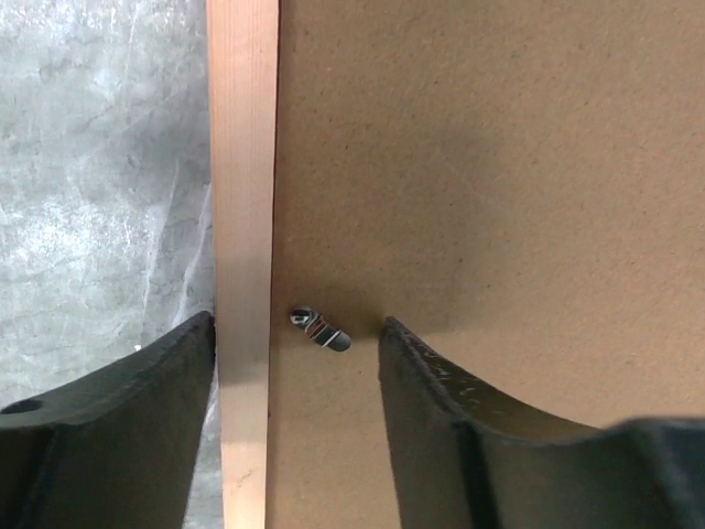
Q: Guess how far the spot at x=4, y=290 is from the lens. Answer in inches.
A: approx. 5.3 inches
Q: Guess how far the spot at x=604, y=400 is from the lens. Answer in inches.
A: approx. 7.7 inches
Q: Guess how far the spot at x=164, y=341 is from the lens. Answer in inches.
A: approx. 4.4 inches
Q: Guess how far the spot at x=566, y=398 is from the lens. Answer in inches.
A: approx. 7.5 inches
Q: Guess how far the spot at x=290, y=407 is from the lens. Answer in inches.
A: approx. 6.7 inches
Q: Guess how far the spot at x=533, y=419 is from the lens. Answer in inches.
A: approx. 2.9 inches
